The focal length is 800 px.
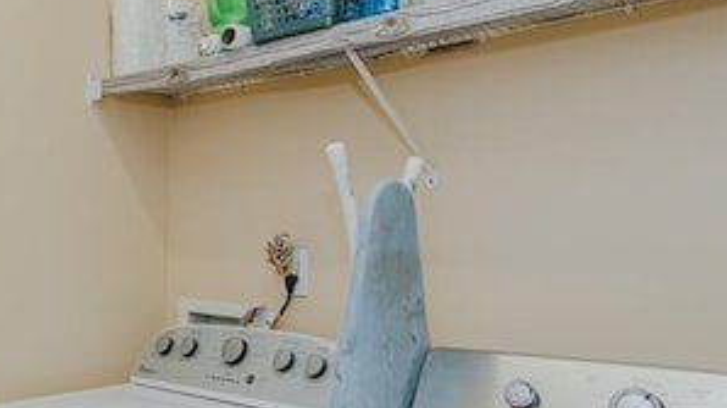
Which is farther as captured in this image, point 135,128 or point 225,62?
point 135,128

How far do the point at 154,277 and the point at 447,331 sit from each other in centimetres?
88

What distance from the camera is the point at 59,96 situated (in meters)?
1.94

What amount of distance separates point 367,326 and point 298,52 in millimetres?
637

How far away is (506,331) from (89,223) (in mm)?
1061

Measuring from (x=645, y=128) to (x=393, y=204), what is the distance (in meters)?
0.48

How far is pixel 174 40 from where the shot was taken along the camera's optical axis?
204cm

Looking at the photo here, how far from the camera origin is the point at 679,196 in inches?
60.7

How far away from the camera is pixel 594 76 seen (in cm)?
164

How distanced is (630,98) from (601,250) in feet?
0.92

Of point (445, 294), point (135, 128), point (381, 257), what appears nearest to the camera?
point (381, 257)

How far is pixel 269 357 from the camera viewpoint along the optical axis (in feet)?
5.77

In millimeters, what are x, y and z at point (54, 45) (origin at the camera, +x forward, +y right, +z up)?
(1939, -777, 404)

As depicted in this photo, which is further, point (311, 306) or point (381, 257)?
point (311, 306)

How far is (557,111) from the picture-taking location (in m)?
1.68

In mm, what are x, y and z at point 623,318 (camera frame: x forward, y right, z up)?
(1579, 458, -212)

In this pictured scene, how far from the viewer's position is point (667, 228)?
5.08 feet

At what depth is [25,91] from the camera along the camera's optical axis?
1863mm

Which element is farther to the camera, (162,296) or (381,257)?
(162,296)

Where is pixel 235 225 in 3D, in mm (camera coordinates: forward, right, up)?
(2115, -343, -58)

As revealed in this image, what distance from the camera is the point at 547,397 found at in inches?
53.7

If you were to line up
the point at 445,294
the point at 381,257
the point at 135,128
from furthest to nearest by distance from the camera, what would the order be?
the point at 135,128
the point at 445,294
the point at 381,257

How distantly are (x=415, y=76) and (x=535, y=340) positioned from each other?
62cm
